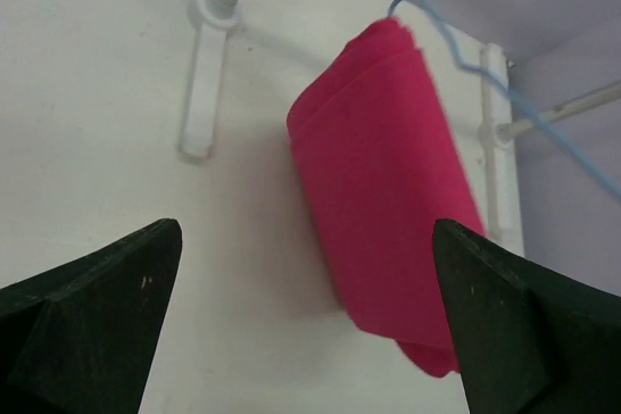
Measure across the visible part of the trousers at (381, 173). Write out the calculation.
True size ≈ 27.3 cm
Edges: (341, 52), (447, 372)
Size in the image = √((447 - 341)² + (372 - 52)²) = 337 px
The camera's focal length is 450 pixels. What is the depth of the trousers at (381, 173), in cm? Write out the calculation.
Distance from the camera = focal length × true size / size in the image = 450 × 27.3 / 337 = 36.5 cm
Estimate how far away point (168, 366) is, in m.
0.41
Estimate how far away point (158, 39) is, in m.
0.48
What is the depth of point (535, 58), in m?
0.88
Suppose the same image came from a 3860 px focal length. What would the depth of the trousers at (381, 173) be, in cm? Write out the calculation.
Distance from the camera = focal length × true size / size in the image = 3860 × 27.3 / 337 = 312.7 cm
